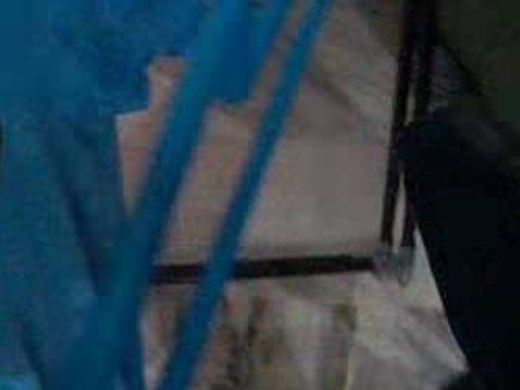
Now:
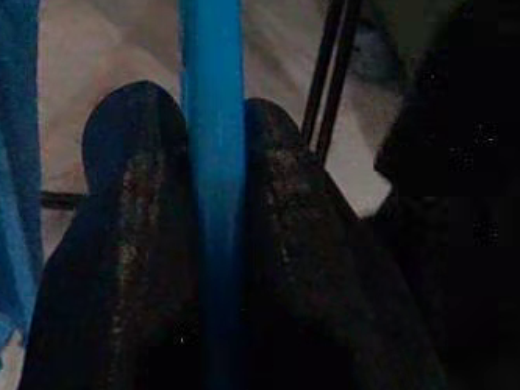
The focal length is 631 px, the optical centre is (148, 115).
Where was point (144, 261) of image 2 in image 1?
on the gripper
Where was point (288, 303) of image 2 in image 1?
on the gripper
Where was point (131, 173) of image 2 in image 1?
on the gripper
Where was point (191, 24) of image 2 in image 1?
on the gripper
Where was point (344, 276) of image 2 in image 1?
on the gripper
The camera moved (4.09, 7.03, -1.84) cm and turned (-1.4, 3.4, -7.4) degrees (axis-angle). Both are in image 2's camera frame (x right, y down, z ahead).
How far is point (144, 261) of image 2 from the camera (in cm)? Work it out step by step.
Match in image 1: it moves with the camera, so can't triangulate
Depth ≈ 6.1 cm
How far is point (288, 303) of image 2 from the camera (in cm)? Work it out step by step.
Match in image 1: it moves with the camera, so can't triangulate
Depth ≈ 5.9 cm
